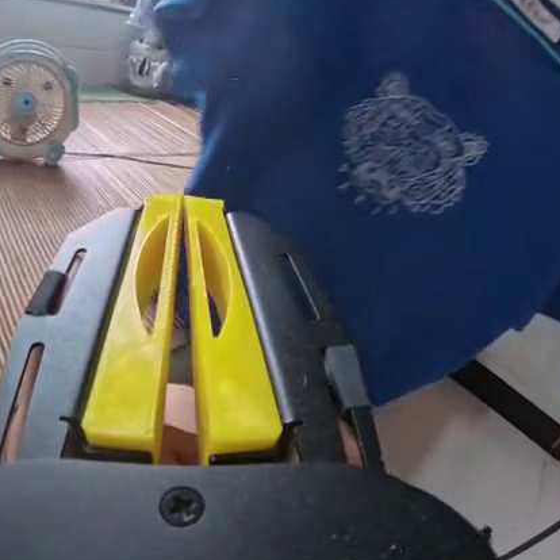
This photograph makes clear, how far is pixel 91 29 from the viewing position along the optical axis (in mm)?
1650

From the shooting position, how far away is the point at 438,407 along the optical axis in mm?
1664

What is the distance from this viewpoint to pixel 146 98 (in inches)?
73.81

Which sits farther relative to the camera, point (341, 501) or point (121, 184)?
point (121, 184)

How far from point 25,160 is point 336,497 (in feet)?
3.812

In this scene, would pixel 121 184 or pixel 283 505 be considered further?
pixel 121 184

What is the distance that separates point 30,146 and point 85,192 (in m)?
0.237

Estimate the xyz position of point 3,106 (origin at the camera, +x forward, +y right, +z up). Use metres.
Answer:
(0.758, -0.730, 0.454)

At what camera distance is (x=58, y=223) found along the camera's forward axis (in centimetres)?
73.1

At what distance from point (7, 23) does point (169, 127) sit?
3.555 feet

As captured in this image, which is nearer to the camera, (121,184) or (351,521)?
(351,521)

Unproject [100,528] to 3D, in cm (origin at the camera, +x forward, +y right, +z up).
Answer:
(4.5, -2.3, -3.7)

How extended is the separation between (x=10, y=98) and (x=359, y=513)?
3.735 ft

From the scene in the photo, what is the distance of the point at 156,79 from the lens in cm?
184.6

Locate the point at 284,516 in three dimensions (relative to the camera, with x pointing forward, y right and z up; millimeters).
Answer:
(53, 2, -36)

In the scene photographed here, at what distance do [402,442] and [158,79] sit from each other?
2.141m

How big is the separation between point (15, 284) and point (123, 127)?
1.053 metres

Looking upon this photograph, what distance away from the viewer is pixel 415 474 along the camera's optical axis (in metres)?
1.335

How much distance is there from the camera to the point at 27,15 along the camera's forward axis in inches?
52.72

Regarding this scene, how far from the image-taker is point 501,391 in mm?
1738

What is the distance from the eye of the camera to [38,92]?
813 millimetres
